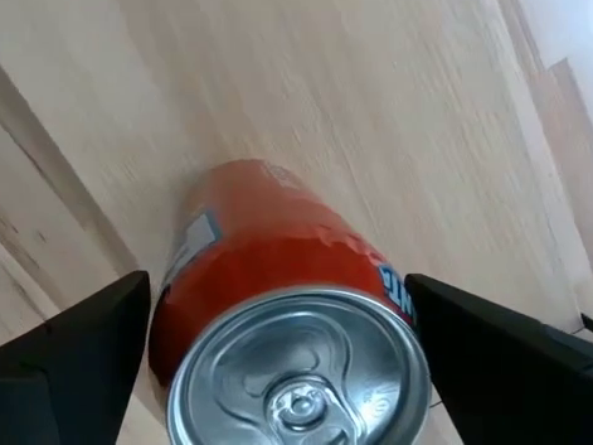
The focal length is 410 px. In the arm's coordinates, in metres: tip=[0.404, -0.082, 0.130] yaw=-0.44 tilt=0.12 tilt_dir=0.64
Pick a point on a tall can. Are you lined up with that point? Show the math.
Tall can: at (286, 358)
Spot straight below the gripper: (288, 288)
Offset right in the picture ≈ -0.004 m
Offset up in the picture ≈ -0.003 m
Picture right, in the arm's axes = (cos(yaw), sin(yaw)) = (cos(-0.44), sin(-0.44)) = (0.905, -0.426)
Picture up, in the arm's axes = (-sin(yaw), cos(yaw)) = (0.426, 0.905)
Move = offset right × picture right + offset up × picture up = -0.004 × (0.905, -0.426) + (-0.003) × (0.426, 0.905) = (-0.005, -0.001) m
Target = tip + move = (0.404, -0.082) + (-0.005, -0.001) = (0.399, -0.083) m
Distance to move = √((-0.005)² + (-0.001)²) = 0.005 m
Lined up (within 0.02 m)? 0.005 < 0.02, so yes
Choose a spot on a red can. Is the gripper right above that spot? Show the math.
Red can: at (267, 242)
Spot straight below the gripper: (288, 288)
Offset right in the picture ≈ -0.008 m
Offset up in the picture ≈ 0.019 m
Picture right, in the arm's axes = (cos(yaw), sin(yaw)) = (cos(-0.44), sin(-0.44)) = (0.905, -0.426)
Picture up, in the arm's axes = (-sin(yaw), cos(yaw)) = (0.426, 0.905)
Move = offset right × picture right + offset up × picture up = -0.008 × (0.905, -0.426) + 0.019 × (0.426, 0.905) = (0.001, 0.021) m
Target = tip + move = (0.404, -0.082) + (0.001, 0.021) = (0.405, -0.061) m
Distance to move = √(0.001² + 0.021²) = 0.021 m
Lined up (within 0.02 m)? 0.021 ≥ 0.02, so no
